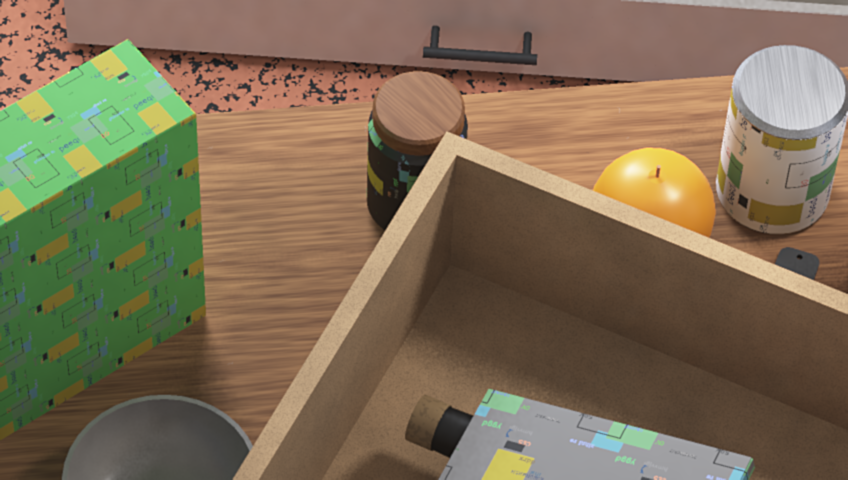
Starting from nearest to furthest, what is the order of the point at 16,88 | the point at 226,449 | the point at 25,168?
the point at 25,168 < the point at 226,449 < the point at 16,88

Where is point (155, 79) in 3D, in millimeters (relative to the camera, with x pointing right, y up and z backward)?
(-156, 93, -1900)

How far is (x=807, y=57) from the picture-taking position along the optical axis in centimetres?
205.0

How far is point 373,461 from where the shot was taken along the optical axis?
1.996m

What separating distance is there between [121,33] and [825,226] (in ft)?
3.826

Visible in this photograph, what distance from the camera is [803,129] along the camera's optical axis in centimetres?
201.8

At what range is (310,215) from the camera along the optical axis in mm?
2105

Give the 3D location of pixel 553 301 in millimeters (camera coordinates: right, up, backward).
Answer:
(82, -39, -2060)

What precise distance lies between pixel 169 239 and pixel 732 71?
123.9 centimetres

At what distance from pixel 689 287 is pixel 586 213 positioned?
78mm

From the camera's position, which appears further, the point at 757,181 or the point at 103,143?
the point at 757,181

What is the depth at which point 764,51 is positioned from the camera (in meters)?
2.052

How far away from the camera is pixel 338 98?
3131 mm

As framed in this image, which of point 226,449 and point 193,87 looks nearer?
point 226,449

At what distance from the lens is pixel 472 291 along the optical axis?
207.1cm

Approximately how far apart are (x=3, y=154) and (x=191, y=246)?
0.165 meters

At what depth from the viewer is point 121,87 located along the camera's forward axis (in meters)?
1.896
